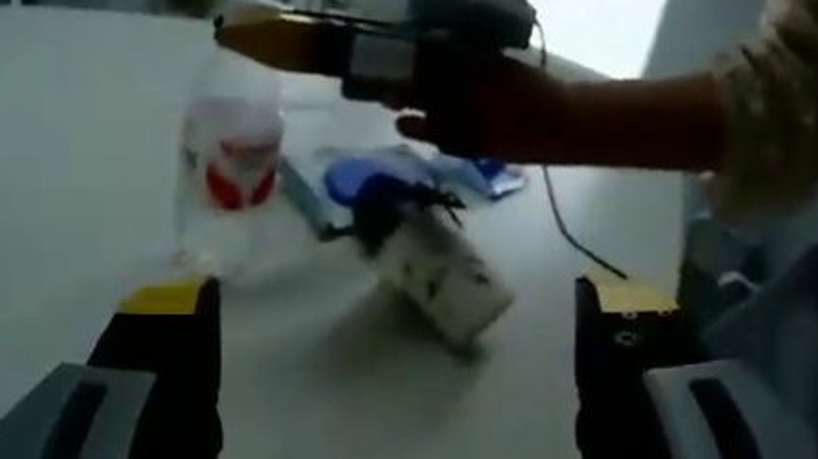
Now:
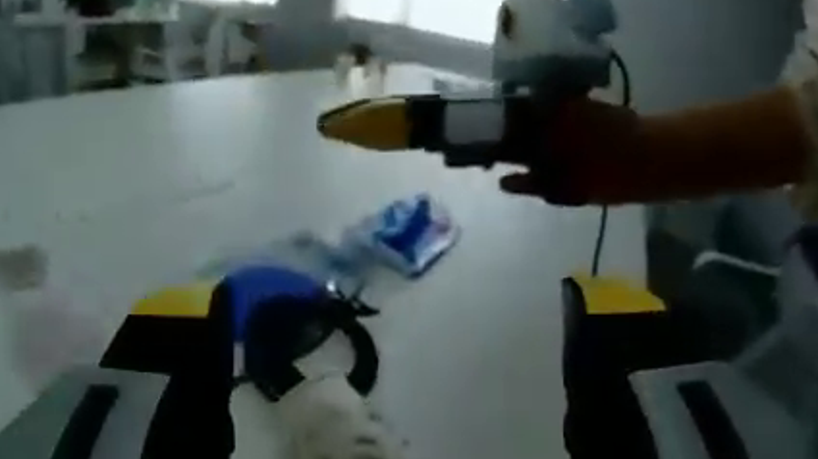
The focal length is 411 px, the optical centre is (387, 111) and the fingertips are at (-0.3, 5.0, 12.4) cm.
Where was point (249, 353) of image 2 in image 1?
[356, 213]
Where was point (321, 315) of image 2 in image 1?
[419, 198]
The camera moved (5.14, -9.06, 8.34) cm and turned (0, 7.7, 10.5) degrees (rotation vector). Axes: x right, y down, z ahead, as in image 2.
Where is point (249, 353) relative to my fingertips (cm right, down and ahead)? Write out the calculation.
Same point in image 1: (356, 213)
Lens distortion: too large to triangulate
Depth by eye: about 26.1 cm
Right of the camera: about -10.5 cm
Down from the camera: about 18.6 cm
From the fingertips = (right, down, depth) - fingertips = (-10.5, 18.6, 26.1) - (-0.3, 5.0, 12.4) = (-10.2, 13.6, 13.7) cm
Would the fingertips close on that exact spot? no
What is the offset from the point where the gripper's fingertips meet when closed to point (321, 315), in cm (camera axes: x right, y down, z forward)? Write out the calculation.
Same point in image 1: (419, 198)
Lens distortion: too large to triangulate
Depth by eye: about 32.1 cm
Right of the camera: about -5.7 cm
Down from the camera: about 17.7 cm
From the fingertips = (right, down, depth) - fingertips = (-5.7, 17.7, 32.1) - (-0.3, 5.0, 12.4) = (-5.4, 12.7, 19.7) cm
Would the fingertips close on that exact spot? no
